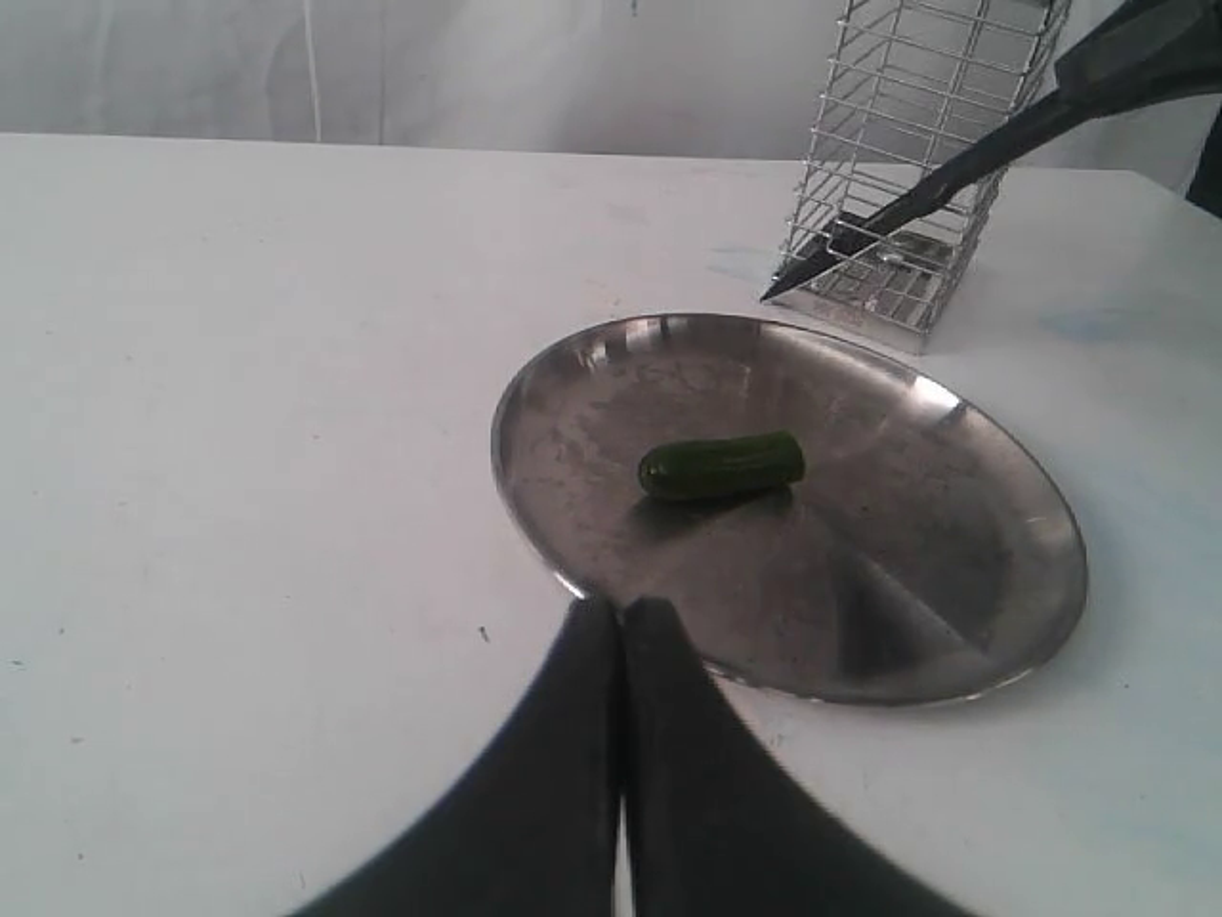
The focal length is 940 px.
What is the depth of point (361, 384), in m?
0.441
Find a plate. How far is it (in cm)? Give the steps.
Location: (913, 574)
Endpoints: (499, 406), (1080, 613)
Apparent size = √((1080 − 499)² + (613 − 406)²) = 617 px
Real size ≈ 25.3 cm
Distance from the camera = focal length × real size / apparent size = 940 × 25.3 / 617 = 38.5 cm
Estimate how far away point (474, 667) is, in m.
0.316
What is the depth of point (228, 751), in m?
0.279
